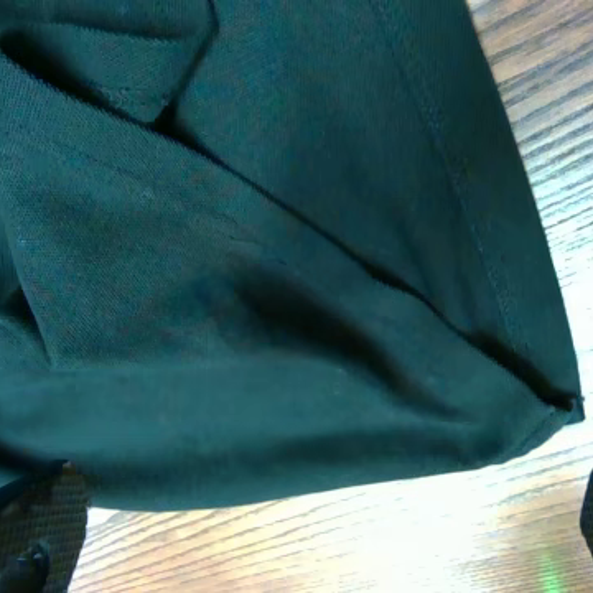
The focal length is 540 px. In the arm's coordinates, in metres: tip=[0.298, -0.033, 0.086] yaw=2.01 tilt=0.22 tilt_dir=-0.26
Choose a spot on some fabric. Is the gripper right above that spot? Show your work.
Fabric: at (183, 274)
Where the gripper would land: (378, 244)
Offset right in the image ≈ -0.065 m
Offset up in the image ≈ -0.015 m
Image right, in the arm's axes = (cos(yaw), sin(yaw)) = (cos(2.01), sin(2.01)) = (-0.425, 0.905)
Image up, in the arm's axes = (-sin(yaw), cos(yaw)) = (-0.905, -0.425)
Move = offset right × image right + offset up × image up = -0.065 × (-0.425, 0.905) + (-0.015) × (-0.905, -0.425) = (0.041, -0.052) m
New position = tip + move = (0.298, -0.033) + (0.041, -0.052) = (0.339, -0.085) m
Length of the move = √(0.041² + (-0.052)²) = 0.066 m
Lined up (within 0.02 m)? 0.066 ≥ 0.02, so no
